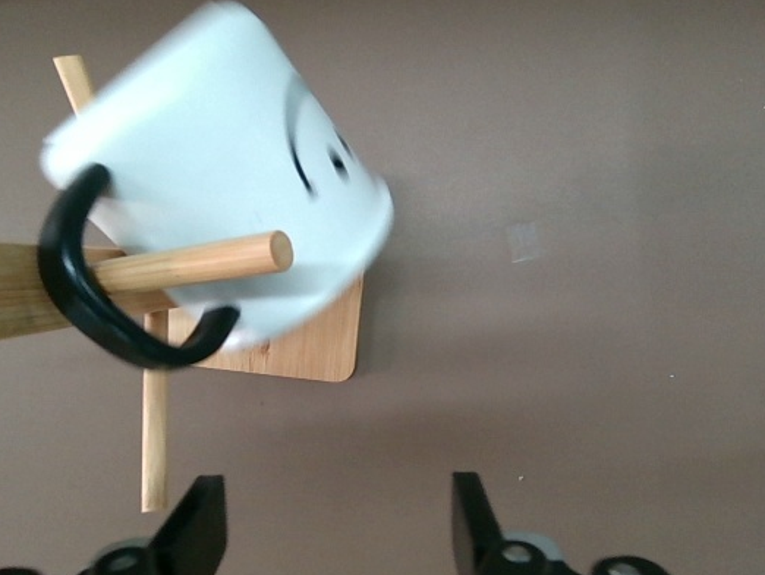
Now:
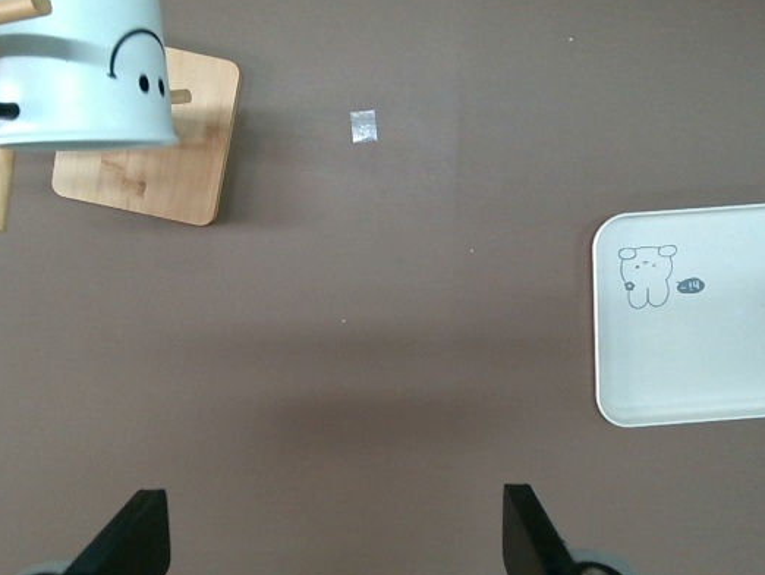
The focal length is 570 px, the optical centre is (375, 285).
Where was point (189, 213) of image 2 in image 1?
[324, 368]
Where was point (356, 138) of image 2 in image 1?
[516, 257]
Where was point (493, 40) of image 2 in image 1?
[670, 121]
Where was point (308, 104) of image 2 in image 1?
[454, 223]
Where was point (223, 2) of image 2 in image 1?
[342, 116]
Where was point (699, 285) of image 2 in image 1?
out of view
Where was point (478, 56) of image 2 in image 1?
[654, 142]
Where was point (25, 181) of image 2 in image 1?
hidden
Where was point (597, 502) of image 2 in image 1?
out of view
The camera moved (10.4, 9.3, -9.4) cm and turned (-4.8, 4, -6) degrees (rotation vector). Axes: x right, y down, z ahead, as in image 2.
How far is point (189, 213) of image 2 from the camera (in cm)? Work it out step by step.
Match in image 1: (324, 368)
Lens distortion: small
With the camera's turn undone = (324, 368) rotated by (4.8, -4, 6) degrees = (278, 312)
Parallax in y = 312 - 213 = 99 px
Pixels from centre = 312 - 285 = 27 px
Depth = (focal length · move down - pixels from centre · move ahead) / parallax = (570 · 9.3 - 27 · (-9.4)) / 99 = (5301 - (-253.8)) / 99 = 5554.8 / 99 = 56.1 cm
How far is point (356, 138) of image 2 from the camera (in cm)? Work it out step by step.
Match in image 1: (516, 257)
Lens distortion: small
With the camera's turn undone = (516, 257) rotated by (4.8, -4, 6) degrees = (480, 222)
Parallax in x = 480 - 356 = 124 px
Pixels from centre = 480 - 375 = 105 px
Depth = (focal length · move right - pixels from centre · move ahead) / parallax = (570 · 10.4 - 105 · (-9.4)) / 124 = (5928 - (-987)) / 124 = 6915 / 124 = 55.8 cm
